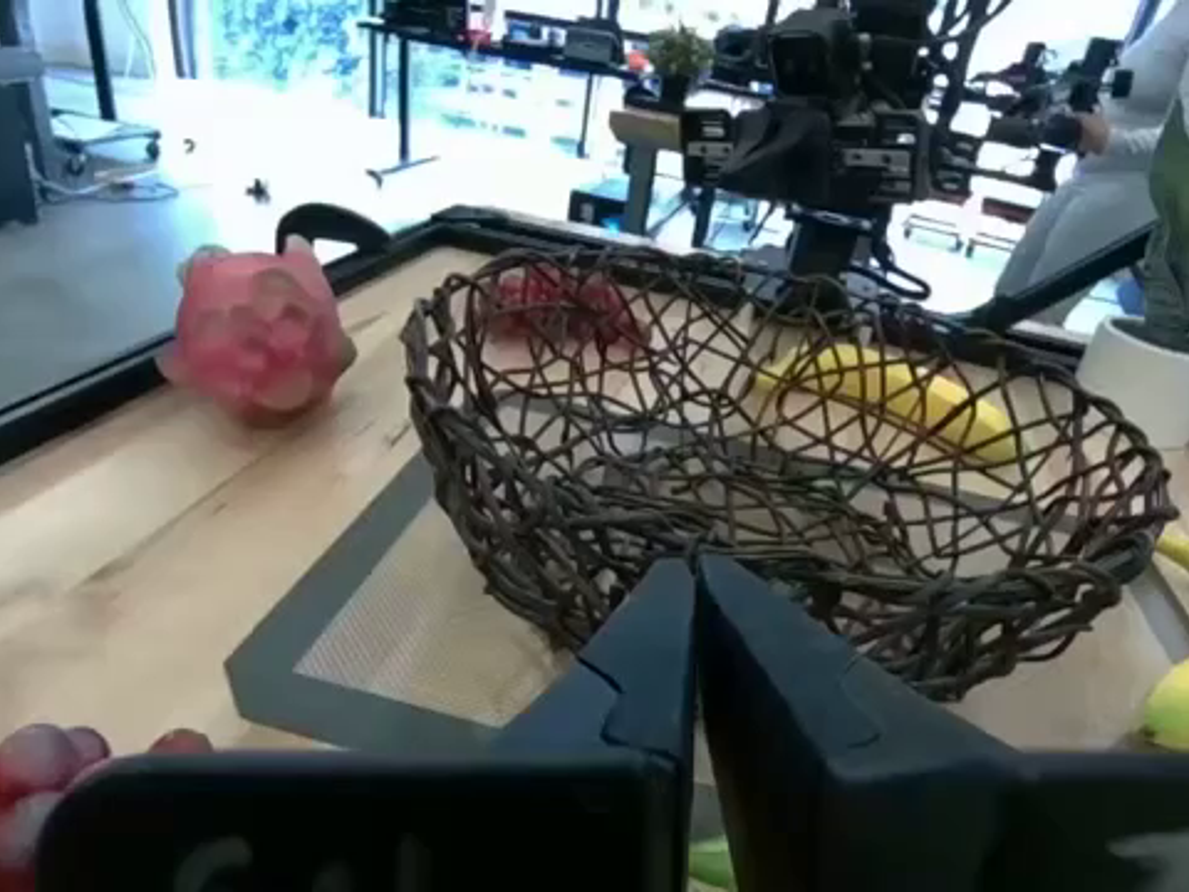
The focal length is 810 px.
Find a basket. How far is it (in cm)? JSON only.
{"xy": [645, 432], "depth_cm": 49.9}
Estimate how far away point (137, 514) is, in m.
0.37
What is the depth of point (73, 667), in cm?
29.1
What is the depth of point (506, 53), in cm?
322.0
